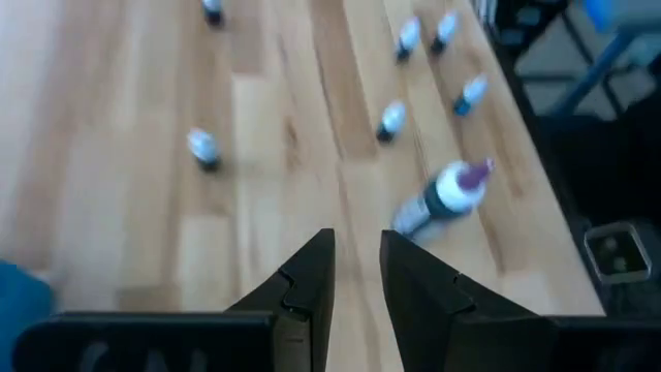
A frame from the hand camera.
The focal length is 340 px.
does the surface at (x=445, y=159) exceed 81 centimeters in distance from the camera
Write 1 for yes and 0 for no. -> 0
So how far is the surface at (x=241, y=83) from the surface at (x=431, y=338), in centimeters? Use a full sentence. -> The segment joining the surface at (x=241, y=83) and the surface at (x=431, y=338) has a length of 32.5 centimeters.
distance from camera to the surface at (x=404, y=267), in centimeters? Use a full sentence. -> The estimated depth of the surface at (x=404, y=267) from the camera is 8.3 centimeters.
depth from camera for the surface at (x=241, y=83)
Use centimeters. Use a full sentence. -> Looking through the camera, the surface at (x=241, y=83) is about 34.0 centimeters away.
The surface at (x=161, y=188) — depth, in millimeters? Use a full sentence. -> Along the camera's viewing axis, the surface at (x=161, y=188) is 280 millimeters out.
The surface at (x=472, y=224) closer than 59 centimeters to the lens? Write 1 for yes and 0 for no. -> 1
